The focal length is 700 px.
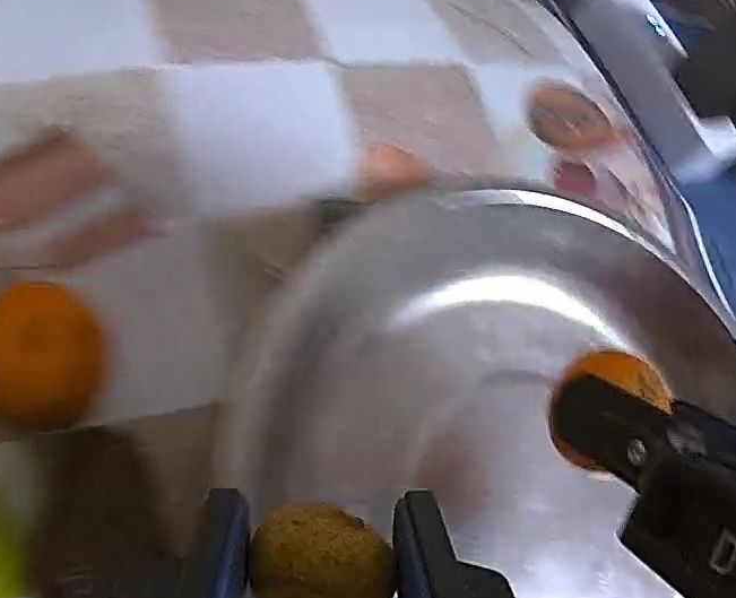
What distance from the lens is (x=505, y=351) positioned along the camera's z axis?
249 millimetres

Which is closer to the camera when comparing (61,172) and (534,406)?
(61,172)

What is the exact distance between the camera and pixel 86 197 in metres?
0.21

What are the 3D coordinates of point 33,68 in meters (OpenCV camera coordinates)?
(-0.116, -0.083, 0.215)

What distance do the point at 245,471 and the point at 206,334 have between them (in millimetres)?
58

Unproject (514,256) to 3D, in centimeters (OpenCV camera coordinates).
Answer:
(5.4, -1.6, 25.3)

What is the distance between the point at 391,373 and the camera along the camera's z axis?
0.23m

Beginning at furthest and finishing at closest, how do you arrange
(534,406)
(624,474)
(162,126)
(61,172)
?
(534,406), (162,126), (61,172), (624,474)

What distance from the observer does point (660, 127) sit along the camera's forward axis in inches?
13.47

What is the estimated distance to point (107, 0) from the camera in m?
0.24

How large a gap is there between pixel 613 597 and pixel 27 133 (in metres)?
0.26

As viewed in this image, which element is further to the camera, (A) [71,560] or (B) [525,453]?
(B) [525,453]

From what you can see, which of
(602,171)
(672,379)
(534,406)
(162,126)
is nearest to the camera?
(162,126)

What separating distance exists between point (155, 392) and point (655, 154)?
0.28 meters

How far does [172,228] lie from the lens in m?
0.22

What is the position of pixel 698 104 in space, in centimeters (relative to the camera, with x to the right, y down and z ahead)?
(17.4, -10.2, 32.6)

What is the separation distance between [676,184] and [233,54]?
23.5 cm

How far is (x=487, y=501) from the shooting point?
0.22 meters

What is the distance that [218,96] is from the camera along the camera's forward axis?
0.782 feet

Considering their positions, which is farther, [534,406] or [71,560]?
[534,406]

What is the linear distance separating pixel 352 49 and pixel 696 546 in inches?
9.32

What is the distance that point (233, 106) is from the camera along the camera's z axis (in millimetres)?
240
